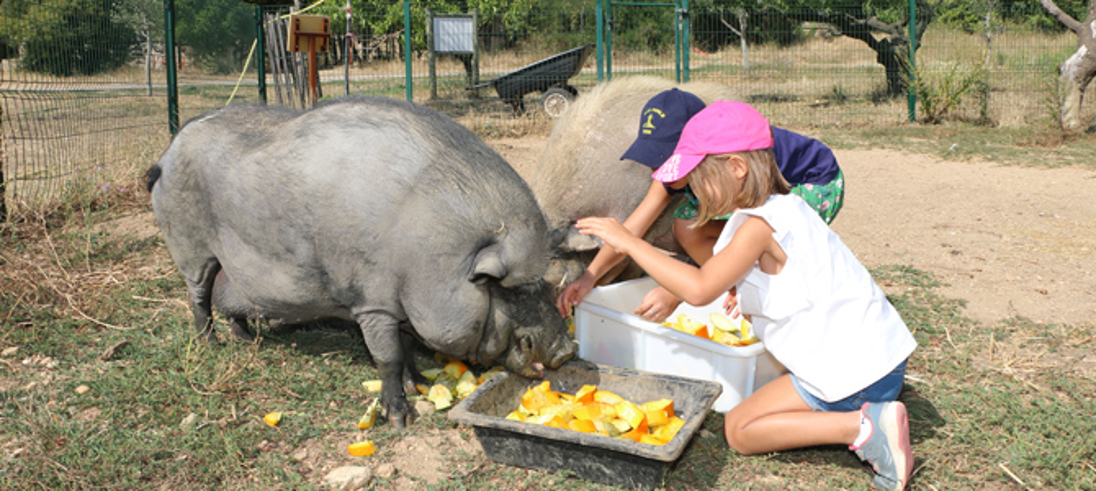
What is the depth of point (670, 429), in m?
2.945
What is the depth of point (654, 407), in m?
3.031
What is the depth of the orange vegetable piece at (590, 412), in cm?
301.2
